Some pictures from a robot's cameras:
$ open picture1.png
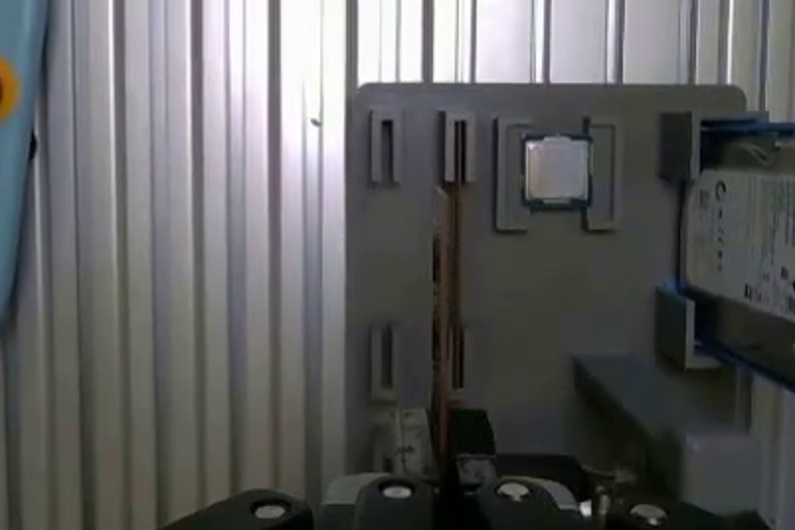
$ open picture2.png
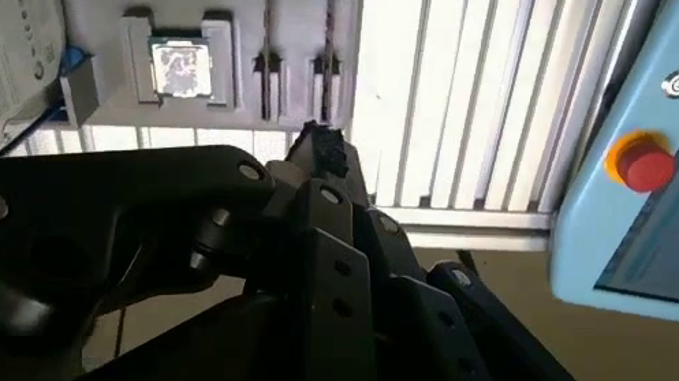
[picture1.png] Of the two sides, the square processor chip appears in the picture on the right.
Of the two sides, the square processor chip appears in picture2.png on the left.
